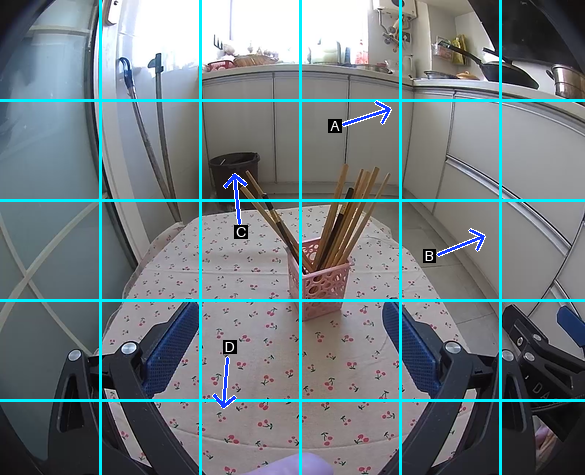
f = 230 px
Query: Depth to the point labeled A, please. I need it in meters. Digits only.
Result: 1.032
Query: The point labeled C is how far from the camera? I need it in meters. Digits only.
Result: 0.972
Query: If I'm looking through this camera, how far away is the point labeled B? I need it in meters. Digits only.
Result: 0.621
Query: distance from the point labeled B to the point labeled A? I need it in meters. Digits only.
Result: 0.845
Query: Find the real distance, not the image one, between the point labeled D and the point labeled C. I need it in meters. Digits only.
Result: 0.925
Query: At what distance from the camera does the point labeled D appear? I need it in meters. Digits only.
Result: 0.212
